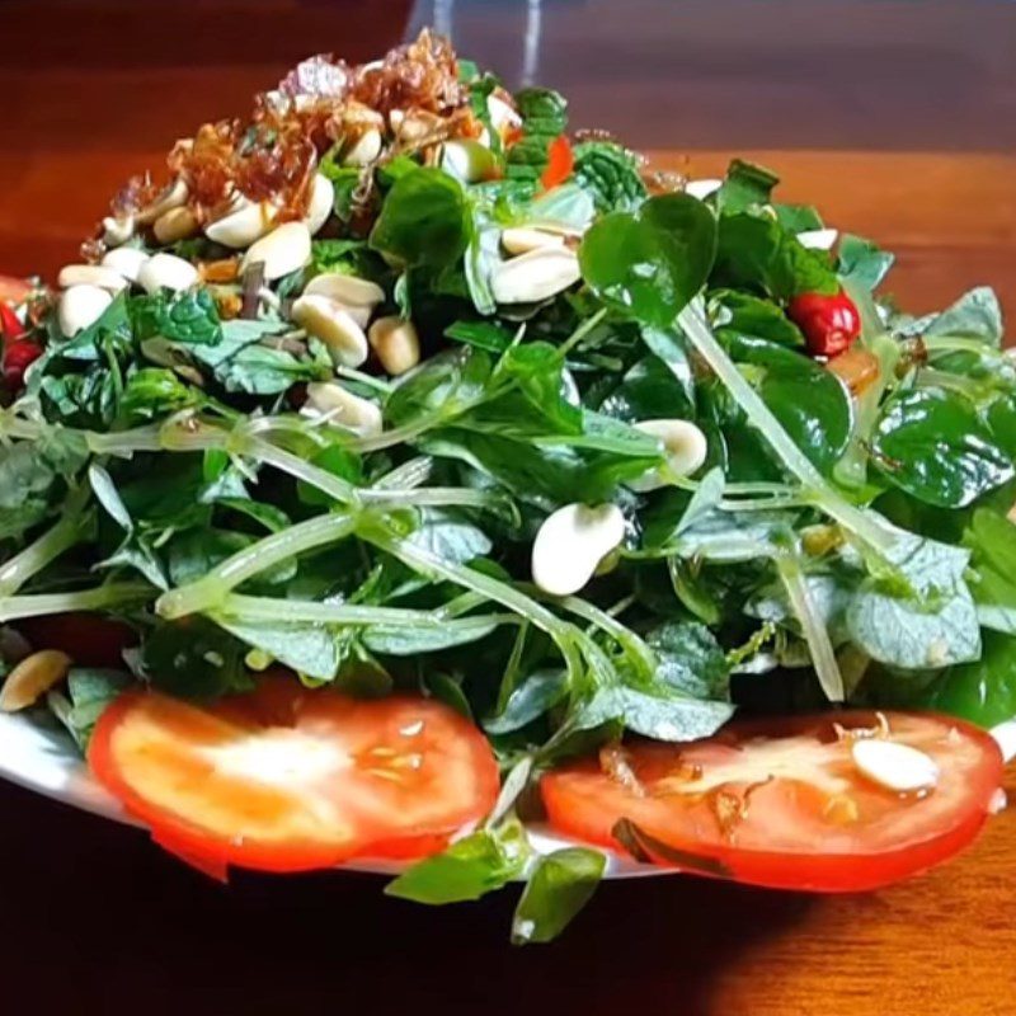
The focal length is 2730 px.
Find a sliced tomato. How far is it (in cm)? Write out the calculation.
Pixel: (785, 800)
Endpoints: (549, 808), (995, 793)
Apparent span = √((995 - 549)² + (808 - 793)²) = 446 px
True span ≈ 6.4 cm
Distance = focal length × true span / apparent span = 2730 × 6.4 / 446 = 39.2 cm
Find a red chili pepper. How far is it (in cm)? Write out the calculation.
Pixel: (826, 321)
Endpoints: (790, 301), (855, 338)
Apparent span = √((855 - 790)² + (338 - 301)²) = 75 px
True span ≈ 1.2 cm
Distance = focal length × true span / apparent span = 2730 × 1.2 / 75 = 43.7 cm
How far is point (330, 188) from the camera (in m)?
0.463
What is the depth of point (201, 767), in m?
0.396
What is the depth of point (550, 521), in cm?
41.5
